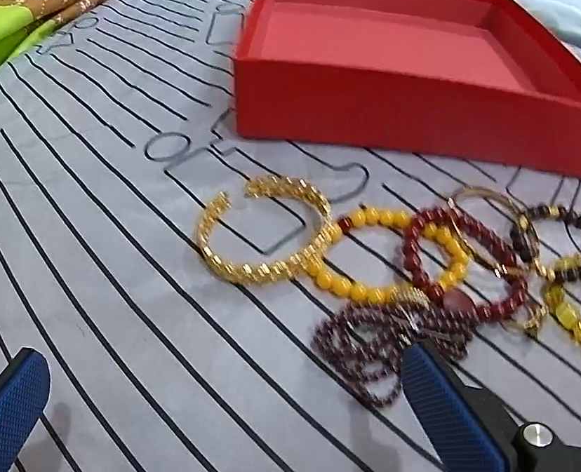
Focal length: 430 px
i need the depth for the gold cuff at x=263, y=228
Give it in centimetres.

approx. 19.4 centimetres

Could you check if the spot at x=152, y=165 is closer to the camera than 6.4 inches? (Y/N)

N

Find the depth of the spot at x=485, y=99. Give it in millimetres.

approx. 201 millimetres

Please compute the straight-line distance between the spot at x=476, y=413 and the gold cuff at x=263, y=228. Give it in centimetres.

approx. 13.1 centimetres

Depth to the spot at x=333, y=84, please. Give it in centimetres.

approx. 20.3 centimetres

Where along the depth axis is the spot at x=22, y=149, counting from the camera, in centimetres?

approx. 22.1 centimetres

